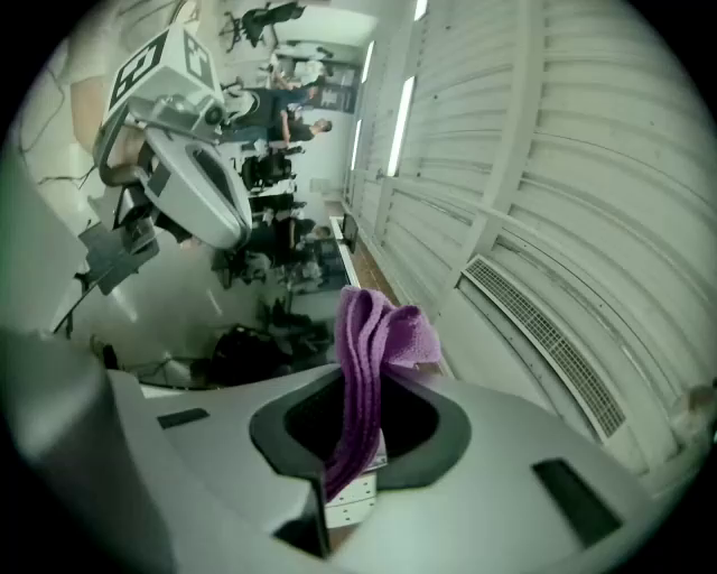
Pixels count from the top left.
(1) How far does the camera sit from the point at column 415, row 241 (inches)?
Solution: about 79.7 inches
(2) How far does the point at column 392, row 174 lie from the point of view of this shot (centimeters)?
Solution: about 163.8 centimeters
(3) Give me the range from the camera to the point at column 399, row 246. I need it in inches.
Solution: about 94.6 inches
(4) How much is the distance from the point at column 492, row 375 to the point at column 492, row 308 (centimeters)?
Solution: about 37.0 centimeters
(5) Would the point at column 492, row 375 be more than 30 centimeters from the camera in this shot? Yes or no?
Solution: yes
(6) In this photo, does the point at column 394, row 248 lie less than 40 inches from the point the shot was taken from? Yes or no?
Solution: no
